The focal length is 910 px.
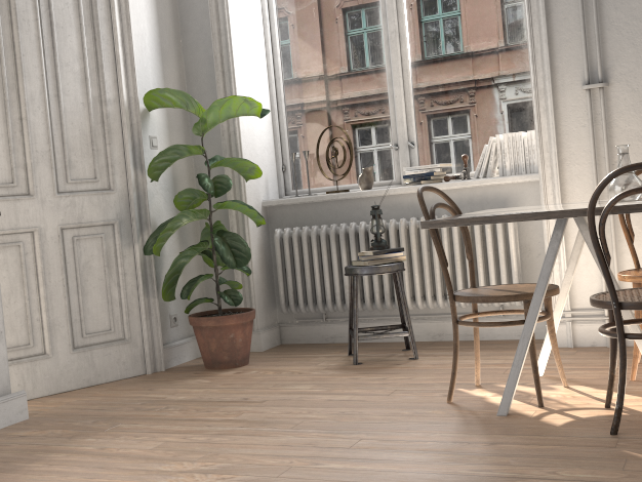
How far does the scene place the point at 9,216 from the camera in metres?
4.66

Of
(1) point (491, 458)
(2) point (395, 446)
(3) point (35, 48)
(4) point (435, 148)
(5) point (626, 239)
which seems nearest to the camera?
(1) point (491, 458)

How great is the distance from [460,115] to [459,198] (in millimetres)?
555

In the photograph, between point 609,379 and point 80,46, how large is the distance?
10.7ft

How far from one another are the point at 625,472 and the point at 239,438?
1448mm

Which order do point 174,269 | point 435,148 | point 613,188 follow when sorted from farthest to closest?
1. point 435,148
2. point 174,269
3. point 613,188

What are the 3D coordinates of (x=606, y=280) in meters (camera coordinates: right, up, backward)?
(0.98, -0.14, -3.18)

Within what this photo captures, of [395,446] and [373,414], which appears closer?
[395,446]

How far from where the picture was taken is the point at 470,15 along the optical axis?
5.54 metres

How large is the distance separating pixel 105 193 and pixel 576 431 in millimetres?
2920

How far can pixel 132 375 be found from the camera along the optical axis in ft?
16.8

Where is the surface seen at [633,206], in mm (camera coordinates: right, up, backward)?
(1064, 118, -3172)

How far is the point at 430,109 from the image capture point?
18.6 ft

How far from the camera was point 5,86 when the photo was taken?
15.3ft

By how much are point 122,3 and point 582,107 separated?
2609 millimetres

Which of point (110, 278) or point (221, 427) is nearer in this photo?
point (221, 427)

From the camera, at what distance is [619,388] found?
3.19m

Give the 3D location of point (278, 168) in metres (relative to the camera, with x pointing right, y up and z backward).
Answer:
(-0.29, 0.48, -6.07)

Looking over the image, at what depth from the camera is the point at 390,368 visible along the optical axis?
4.74m

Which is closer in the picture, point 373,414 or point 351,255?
point 373,414

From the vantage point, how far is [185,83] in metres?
5.77

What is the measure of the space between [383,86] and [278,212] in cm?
104

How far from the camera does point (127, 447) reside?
353cm
